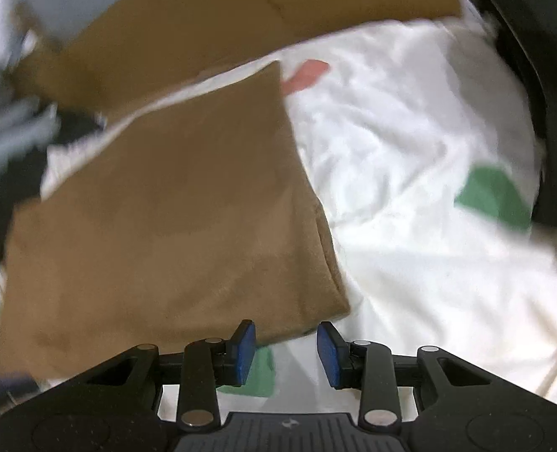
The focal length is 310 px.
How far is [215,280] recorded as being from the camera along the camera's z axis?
21.1cm

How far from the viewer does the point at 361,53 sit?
0.324 meters

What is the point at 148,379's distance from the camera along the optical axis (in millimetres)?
71

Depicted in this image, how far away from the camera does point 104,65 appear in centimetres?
59.4

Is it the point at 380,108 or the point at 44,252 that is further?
the point at 44,252

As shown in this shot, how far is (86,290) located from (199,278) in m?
0.151

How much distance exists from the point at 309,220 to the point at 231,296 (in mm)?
72

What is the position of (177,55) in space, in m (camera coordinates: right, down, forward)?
(-0.200, -0.342, 0.528)

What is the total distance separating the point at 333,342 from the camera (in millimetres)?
104

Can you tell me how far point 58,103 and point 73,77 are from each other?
0.292ft

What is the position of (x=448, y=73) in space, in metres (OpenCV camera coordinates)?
(0.162, -0.157, 0.248)

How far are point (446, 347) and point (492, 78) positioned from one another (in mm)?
236

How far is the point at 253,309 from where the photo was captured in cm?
19.0

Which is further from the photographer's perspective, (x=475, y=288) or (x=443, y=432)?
(x=475, y=288)

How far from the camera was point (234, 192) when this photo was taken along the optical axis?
243 mm

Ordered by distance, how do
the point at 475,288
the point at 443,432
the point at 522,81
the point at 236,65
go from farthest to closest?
the point at 236,65, the point at 522,81, the point at 475,288, the point at 443,432

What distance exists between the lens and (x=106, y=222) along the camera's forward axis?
1.012 ft

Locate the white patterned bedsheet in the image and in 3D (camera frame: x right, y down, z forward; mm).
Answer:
[413, 146], at (105, -66, 227)
